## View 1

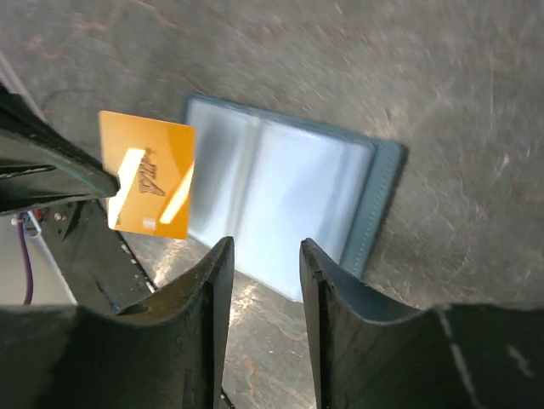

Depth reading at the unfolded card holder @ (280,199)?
7.7 in
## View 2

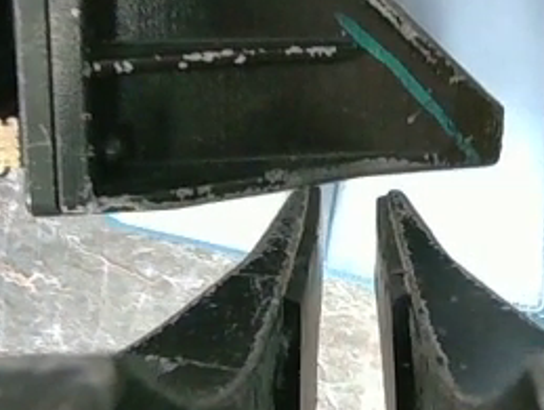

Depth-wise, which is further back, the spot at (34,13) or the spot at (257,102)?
The spot at (257,102)
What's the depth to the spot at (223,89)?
5.6 in
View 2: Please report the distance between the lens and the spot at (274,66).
5.6 in
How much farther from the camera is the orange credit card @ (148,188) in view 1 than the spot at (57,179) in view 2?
2.9 in
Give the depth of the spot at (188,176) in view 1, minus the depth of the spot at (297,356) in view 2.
4.3 in
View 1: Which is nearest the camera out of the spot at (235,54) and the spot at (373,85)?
The spot at (373,85)
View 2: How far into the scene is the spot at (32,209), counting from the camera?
5.2 in
